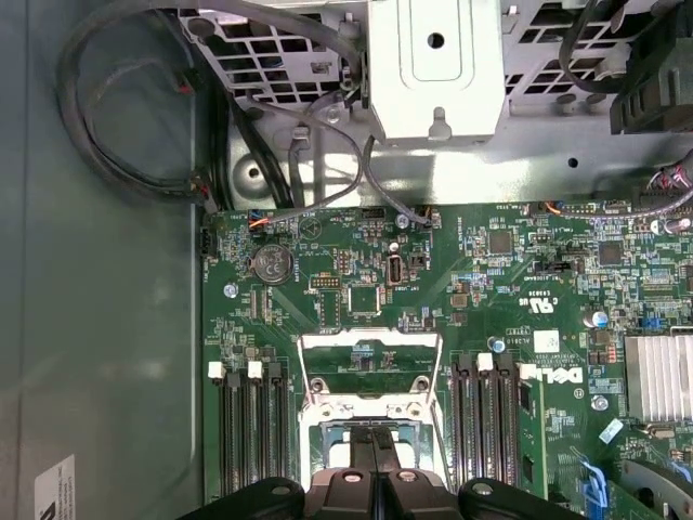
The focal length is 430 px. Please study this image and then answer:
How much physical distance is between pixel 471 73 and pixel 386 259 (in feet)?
0.340

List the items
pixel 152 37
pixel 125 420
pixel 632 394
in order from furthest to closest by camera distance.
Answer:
1. pixel 632 394
2. pixel 152 37
3. pixel 125 420

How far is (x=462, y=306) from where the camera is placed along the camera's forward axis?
0.746 feet

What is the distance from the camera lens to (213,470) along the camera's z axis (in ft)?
0.748

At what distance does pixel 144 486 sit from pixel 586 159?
0.278 m

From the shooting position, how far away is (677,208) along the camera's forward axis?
225mm

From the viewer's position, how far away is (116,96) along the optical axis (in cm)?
16.0

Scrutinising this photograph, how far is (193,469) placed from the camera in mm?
223

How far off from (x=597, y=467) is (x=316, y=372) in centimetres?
15.5

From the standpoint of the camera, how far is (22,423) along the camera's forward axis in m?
0.114

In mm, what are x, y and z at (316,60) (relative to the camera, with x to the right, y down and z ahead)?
(-14, -97, 201)

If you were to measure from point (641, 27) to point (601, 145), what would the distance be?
0.076 metres

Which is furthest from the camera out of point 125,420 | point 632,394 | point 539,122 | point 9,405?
point 539,122

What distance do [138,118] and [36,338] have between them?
9.9cm

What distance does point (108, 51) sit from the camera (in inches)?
5.85

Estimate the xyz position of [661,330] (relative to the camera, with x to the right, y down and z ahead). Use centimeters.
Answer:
(16.5, 3.5, 22.3)

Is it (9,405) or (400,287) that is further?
(400,287)

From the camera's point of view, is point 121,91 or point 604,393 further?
point 604,393

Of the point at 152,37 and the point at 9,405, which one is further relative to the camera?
the point at 152,37

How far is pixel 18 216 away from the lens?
11.4 centimetres

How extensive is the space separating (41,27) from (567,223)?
9.39 inches

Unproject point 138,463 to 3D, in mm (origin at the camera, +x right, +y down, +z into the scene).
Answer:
(-85, 80, 171)

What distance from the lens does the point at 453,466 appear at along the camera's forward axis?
0.222 m
